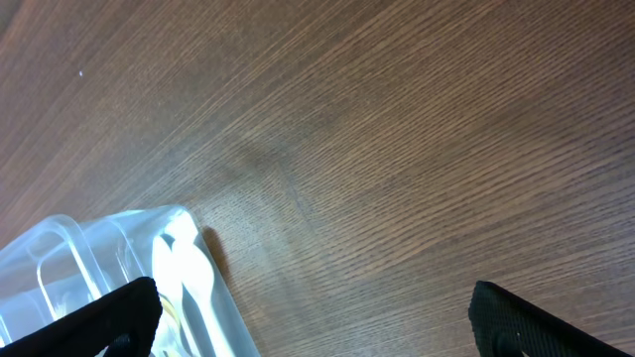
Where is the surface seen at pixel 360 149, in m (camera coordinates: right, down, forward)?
(0.030, -0.018, 0.210)

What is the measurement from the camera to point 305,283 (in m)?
0.240

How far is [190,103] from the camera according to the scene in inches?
10.09

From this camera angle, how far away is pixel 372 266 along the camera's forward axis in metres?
0.218

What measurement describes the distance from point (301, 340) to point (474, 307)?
18.8cm

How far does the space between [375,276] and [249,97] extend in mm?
155

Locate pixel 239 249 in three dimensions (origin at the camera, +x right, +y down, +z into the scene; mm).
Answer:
(-60, 58, 258)

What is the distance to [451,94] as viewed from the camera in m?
0.185

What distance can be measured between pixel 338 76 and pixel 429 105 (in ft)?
0.196

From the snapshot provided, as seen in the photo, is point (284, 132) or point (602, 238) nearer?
point (602, 238)

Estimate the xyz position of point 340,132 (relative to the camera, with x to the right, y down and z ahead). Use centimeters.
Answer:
(1.7, -3.0, 21.3)

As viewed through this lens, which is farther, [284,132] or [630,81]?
[284,132]

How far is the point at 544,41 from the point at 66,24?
1.256ft

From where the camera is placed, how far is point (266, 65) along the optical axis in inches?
8.93

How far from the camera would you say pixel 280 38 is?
8.67 inches

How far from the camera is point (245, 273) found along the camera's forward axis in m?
0.259

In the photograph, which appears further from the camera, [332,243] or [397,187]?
[332,243]

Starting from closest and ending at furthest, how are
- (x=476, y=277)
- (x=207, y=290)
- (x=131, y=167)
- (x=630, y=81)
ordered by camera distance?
(x=630, y=81), (x=476, y=277), (x=207, y=290), (x=131, y=167)

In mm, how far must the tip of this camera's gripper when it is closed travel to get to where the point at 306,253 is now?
143

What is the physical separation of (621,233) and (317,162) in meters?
0.171

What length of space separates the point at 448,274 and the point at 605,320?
0.263ft

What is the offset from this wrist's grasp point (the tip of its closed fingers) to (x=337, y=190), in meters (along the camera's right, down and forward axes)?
(0.016, -0.026, 0.125)

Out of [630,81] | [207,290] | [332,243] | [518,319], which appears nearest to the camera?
[518,319]

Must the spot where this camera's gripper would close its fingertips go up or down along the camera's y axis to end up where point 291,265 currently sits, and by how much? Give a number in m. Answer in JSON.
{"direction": "down", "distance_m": 0.031}

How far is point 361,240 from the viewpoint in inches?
8.60

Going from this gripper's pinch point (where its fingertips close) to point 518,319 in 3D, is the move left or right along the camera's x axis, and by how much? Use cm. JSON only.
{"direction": "right", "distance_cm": 4.7}

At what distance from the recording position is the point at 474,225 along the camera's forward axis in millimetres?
190
